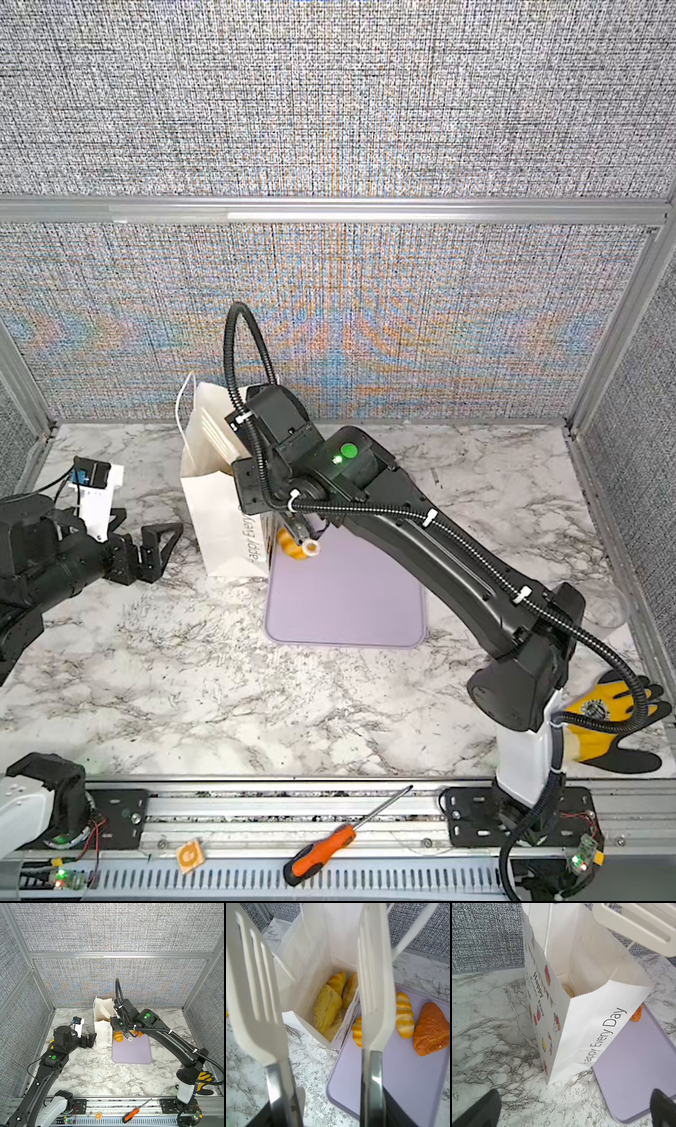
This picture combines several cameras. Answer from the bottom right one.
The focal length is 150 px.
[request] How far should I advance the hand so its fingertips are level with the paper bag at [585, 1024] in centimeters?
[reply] roughly 10.9 centimetres
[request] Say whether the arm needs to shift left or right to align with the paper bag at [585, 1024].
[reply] right
